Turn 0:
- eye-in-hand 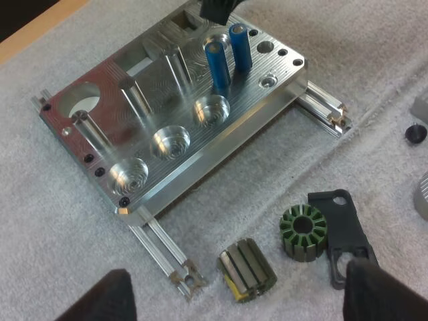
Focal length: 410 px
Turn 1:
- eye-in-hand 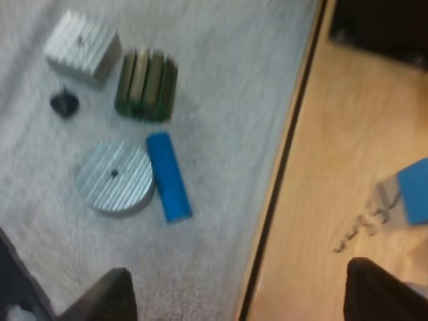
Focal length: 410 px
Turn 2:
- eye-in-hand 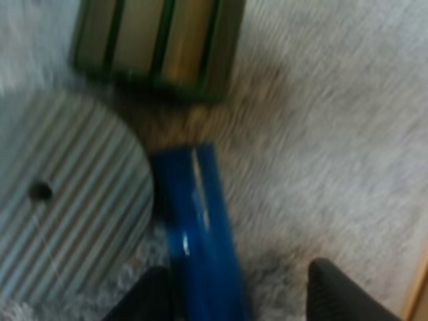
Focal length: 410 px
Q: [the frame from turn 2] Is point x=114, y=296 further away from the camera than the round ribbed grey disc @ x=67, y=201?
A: Yes
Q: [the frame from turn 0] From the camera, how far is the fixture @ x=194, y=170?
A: Maybe 385 mm.
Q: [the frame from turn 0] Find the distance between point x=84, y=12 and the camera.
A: That's 596 mm.
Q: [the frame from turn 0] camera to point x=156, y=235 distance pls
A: Around 380 mm.
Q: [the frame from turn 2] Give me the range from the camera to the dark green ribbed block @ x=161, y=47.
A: Its depth is about 88 mm.
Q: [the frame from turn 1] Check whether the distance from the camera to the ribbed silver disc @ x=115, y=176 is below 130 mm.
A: No
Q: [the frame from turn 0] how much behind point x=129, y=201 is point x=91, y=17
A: Point x=91, y=17 is farther by 224 mm.
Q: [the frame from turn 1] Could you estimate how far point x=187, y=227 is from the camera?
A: About 274 mm from the camera.
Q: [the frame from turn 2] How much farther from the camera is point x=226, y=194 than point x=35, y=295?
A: Around 39 mm deeper.
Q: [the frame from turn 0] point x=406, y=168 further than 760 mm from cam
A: No
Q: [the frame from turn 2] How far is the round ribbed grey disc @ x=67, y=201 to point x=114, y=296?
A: Around 42 mm.
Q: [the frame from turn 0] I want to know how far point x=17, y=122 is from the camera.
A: 511 mm from the camera.
